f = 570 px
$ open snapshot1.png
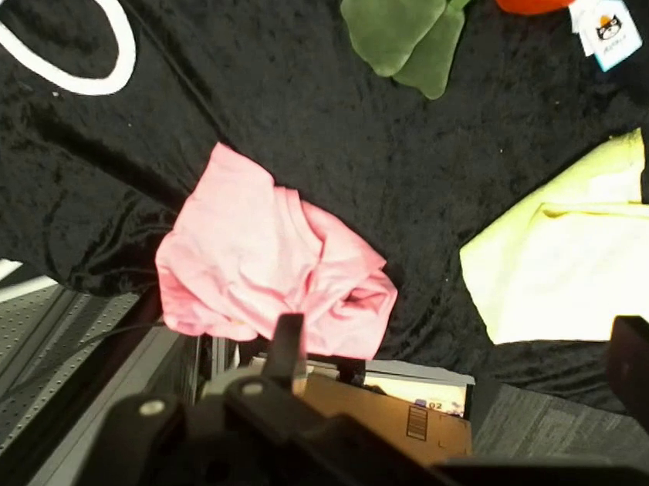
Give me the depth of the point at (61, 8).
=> 50.7 cm
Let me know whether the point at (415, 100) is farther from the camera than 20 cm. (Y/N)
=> Y
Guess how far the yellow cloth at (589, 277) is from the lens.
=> 49.3 cm
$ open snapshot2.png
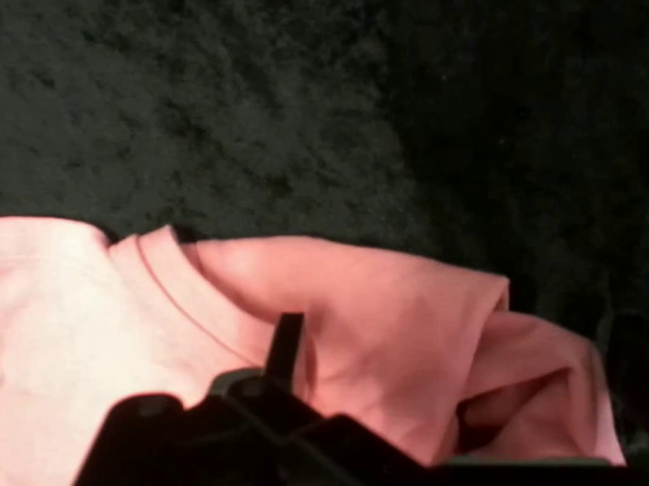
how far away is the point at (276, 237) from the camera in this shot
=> 18.8 cm
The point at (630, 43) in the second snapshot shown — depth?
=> 15.1 cm
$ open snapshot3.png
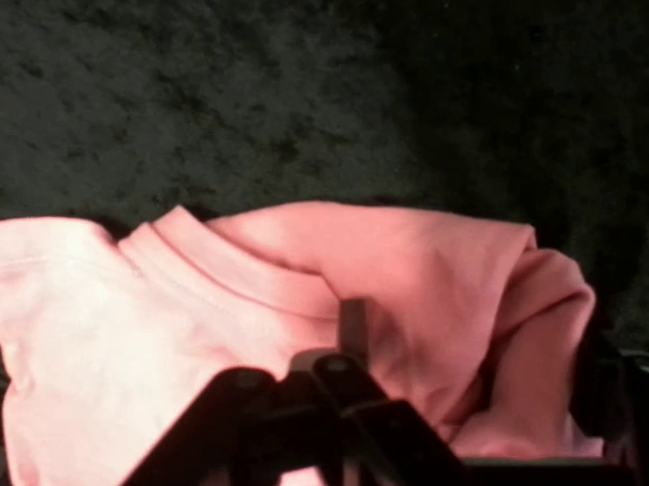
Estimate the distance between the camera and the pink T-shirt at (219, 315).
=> 18.3 cm
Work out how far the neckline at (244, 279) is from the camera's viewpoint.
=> 17.8 cm
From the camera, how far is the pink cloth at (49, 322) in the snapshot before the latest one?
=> 20.3 cm
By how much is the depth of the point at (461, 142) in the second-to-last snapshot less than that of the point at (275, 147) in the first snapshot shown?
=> 35.6 cm
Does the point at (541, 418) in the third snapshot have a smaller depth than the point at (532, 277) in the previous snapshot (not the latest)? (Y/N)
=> Y
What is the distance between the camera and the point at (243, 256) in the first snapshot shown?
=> 55.0 cm
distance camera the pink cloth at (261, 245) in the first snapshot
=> 54.4 cm
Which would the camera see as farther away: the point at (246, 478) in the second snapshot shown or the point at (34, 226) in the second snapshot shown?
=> The point at (34, 226) in the second snapshot shown
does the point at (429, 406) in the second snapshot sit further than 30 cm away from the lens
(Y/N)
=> N
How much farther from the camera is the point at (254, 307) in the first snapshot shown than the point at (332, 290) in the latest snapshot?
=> 38.4 cm
